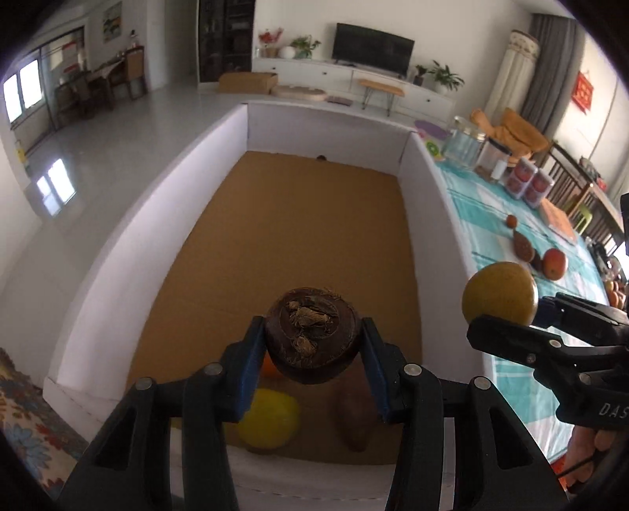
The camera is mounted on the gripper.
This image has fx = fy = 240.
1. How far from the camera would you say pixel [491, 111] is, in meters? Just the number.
1.761
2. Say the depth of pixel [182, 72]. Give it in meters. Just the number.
2.728
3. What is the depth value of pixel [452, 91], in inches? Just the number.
75.7
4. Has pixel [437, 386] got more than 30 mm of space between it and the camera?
yes
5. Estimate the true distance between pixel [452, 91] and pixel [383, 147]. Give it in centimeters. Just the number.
276.8
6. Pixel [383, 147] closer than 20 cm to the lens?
no
